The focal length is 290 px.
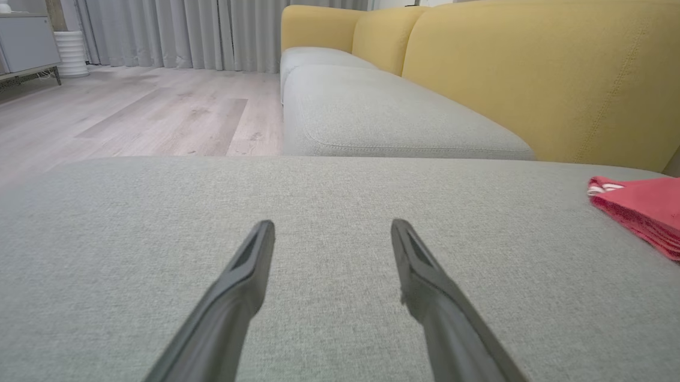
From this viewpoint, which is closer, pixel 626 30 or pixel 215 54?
pixel 626 30

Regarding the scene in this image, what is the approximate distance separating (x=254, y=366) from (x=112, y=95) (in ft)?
8.361

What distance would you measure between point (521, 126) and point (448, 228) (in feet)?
2.227

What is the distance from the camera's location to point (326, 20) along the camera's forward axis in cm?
249.9

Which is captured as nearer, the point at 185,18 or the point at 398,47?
the point at 398,47

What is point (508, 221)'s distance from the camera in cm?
27.9

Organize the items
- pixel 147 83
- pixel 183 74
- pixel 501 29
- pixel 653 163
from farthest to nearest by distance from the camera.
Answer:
pixel 183 74
pixel 147 83
pixel 501 29
pixel 653 163

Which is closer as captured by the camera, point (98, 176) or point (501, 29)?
point (98, 176)

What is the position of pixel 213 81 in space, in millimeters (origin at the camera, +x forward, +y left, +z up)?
(2661, 1146, 990)

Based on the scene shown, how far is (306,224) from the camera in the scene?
0.251 m

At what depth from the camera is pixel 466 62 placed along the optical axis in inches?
40.76

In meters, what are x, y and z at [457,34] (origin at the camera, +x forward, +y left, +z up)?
(1.104, -0.432, 0.575)

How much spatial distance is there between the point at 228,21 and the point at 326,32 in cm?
128.7

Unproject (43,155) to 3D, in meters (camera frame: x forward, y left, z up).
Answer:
(1.131, 1.216, 0.151)

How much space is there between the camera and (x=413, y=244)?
87 millimetres

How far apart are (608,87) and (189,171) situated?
78.2cm

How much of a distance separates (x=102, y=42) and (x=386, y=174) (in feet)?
12.884

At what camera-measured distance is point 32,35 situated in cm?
185.6

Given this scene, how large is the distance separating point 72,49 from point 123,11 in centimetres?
81.7

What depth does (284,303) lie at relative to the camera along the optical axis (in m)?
0.180

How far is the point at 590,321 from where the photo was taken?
0.188 m

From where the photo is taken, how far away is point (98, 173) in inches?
12.76

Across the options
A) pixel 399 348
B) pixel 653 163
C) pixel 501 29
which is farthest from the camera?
pixel 501 29
